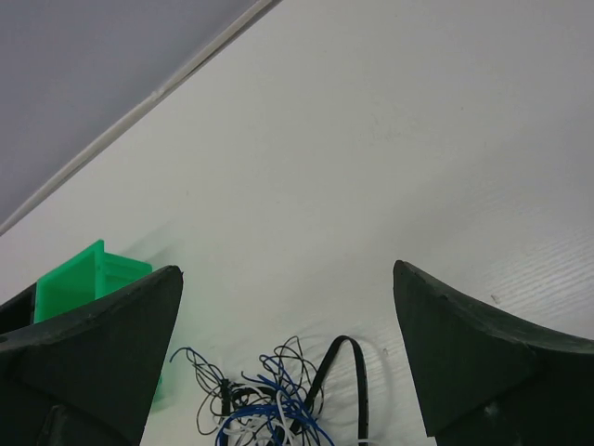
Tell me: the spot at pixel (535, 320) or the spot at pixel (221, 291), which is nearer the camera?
the spot at pixel (535, 320)
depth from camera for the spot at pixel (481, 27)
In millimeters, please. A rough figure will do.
335 mm
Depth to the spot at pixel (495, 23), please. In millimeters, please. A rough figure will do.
329 mm
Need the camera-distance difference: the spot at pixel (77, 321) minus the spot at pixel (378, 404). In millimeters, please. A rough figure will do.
-193 mm
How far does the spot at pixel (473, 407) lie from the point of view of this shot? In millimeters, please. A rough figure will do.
82 mm
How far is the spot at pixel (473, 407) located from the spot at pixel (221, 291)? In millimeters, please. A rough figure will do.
336 mm
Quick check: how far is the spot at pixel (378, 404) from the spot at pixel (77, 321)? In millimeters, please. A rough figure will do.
253 mm
